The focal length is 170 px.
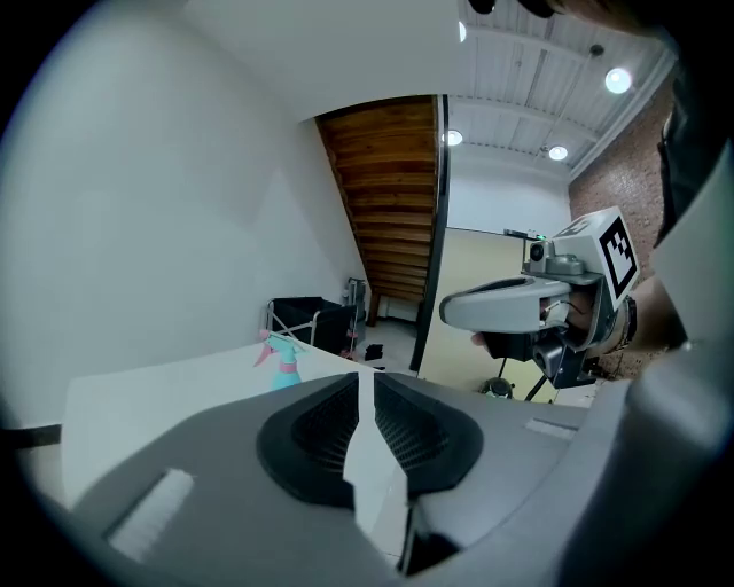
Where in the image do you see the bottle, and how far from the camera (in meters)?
(287, 368), 0.265 meters

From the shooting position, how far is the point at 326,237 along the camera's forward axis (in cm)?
205.5

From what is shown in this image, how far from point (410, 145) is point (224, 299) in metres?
2.185

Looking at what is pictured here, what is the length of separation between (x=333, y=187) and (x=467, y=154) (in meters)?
5.023

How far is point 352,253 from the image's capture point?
9.226 feet

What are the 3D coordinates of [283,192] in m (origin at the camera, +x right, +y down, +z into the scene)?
(-0.736, -0.873, 1.320)

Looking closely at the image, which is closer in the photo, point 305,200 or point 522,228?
point 305,200

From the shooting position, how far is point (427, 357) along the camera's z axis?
1.827 metres

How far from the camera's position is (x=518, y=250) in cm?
145.2

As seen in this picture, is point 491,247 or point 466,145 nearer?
point 491,247

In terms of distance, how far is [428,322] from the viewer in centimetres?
206.4

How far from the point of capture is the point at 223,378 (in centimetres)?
36.4

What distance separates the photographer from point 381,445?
279 mm

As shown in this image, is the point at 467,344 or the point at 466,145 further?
the point at 466,145

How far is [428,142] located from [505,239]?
1.273 m

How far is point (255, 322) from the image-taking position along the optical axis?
131.5 cm

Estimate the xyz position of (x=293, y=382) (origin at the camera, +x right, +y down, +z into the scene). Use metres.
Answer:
(-0.127, 0.158, 0.262)

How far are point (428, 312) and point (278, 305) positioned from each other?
1.672 m
